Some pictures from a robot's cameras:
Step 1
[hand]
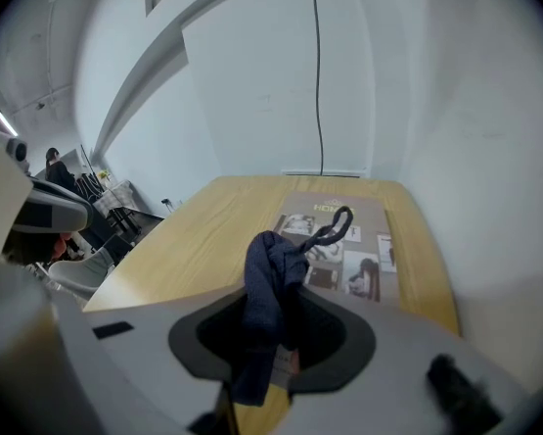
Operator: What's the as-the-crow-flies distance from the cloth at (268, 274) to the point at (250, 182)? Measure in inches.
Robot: Approximately 15.1 in.
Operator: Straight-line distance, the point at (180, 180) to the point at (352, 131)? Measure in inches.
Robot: Approximately 50.2 in.
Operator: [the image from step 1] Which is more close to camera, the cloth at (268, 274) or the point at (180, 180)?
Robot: The cloth at (268, 274).
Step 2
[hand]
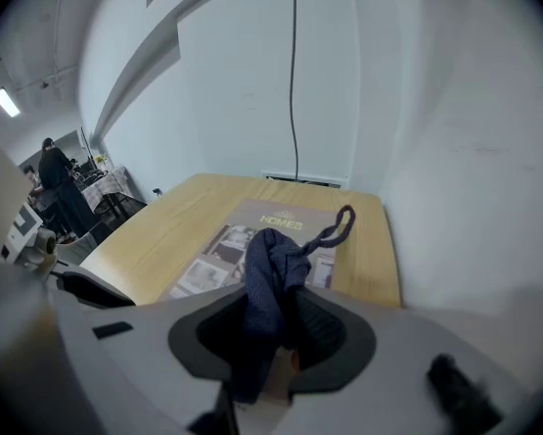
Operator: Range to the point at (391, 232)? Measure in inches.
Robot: Approximately 10.6 in.
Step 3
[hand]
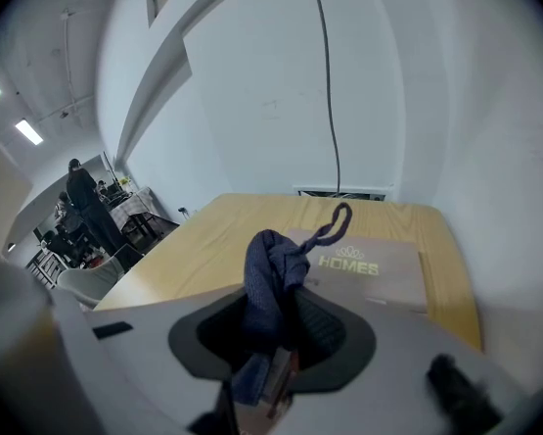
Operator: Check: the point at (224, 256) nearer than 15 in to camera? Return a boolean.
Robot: True
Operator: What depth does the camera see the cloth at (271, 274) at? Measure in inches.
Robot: Approximately 3.9 in.
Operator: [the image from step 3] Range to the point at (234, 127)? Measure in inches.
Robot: Approximately 19.9 in.
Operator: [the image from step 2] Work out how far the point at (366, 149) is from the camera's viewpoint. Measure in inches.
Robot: Approximately 13.0 in.
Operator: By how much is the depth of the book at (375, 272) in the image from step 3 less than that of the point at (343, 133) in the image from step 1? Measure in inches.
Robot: 11.2 in.
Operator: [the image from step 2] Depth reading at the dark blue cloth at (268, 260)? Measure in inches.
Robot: Approximately 4.2 in.
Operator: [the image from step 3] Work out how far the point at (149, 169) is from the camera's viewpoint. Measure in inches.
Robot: Approximately 60.2 in.
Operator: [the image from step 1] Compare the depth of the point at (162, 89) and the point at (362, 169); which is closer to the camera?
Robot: The point at (362, 169).
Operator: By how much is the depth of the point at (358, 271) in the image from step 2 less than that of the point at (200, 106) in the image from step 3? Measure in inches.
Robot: 17.4 in.
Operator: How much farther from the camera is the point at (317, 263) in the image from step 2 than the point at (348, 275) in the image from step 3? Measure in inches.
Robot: 0.9 in.
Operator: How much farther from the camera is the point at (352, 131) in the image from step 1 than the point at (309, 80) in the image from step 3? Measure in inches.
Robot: 4.0 in.
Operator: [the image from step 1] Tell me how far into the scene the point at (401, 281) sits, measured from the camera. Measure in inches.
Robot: Approximately 6.0 in.
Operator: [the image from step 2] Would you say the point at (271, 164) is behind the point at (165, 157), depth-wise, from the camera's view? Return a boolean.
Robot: False
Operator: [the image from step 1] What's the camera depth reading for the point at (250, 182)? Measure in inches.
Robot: Approximately 17.7 in.
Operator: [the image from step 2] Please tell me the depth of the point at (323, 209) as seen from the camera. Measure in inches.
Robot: Approximately 11.7 in.
